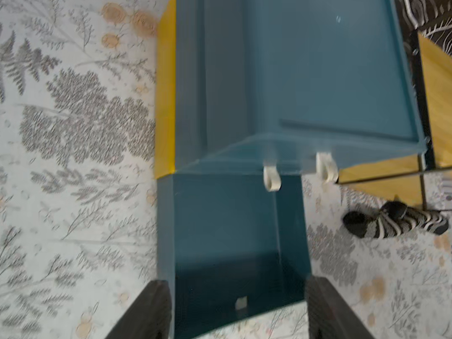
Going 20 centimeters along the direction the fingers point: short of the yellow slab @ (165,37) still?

yes

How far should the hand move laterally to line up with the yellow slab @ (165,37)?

Approximately 8.5 centimeters to the left.

